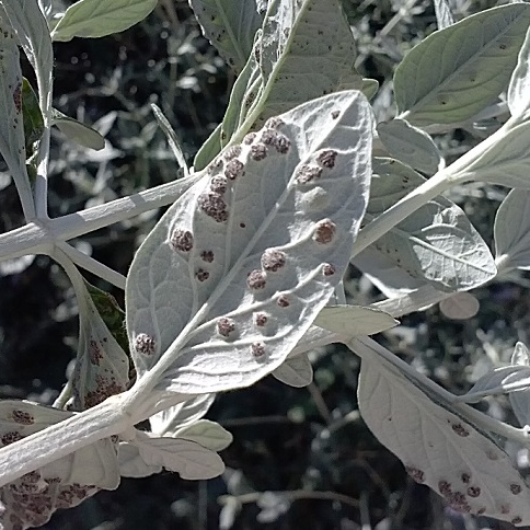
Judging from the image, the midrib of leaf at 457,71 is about 0.018 metres long.
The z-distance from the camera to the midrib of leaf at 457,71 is 0.132 metres.
